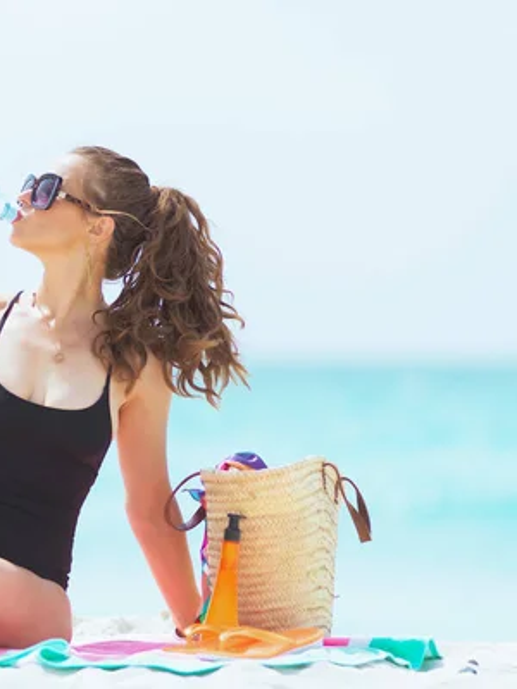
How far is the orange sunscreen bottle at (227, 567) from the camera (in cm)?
846.1
